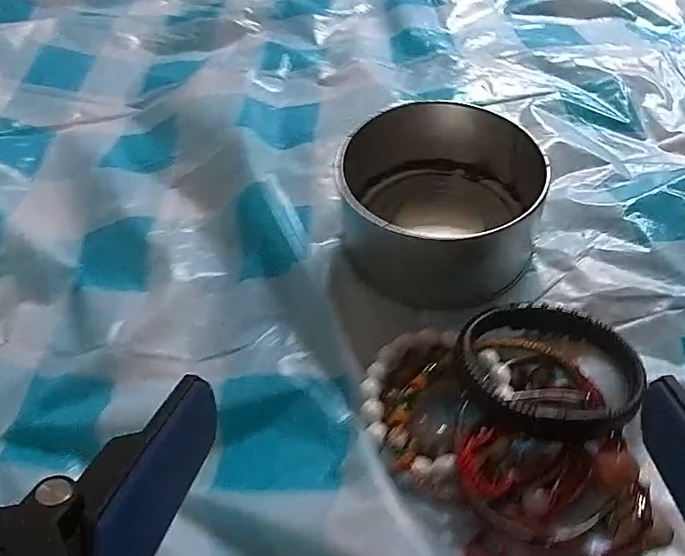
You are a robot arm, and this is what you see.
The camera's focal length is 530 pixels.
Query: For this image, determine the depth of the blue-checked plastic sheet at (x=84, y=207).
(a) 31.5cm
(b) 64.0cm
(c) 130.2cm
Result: a
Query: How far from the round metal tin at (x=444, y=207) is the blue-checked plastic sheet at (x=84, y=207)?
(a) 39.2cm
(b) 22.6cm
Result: b
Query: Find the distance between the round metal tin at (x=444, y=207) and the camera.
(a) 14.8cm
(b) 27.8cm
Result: b
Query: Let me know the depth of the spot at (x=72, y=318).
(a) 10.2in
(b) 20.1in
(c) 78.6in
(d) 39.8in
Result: a
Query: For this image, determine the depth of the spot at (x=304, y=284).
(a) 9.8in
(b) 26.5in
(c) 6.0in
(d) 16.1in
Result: a
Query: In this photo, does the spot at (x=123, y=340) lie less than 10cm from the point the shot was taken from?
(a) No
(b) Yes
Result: a
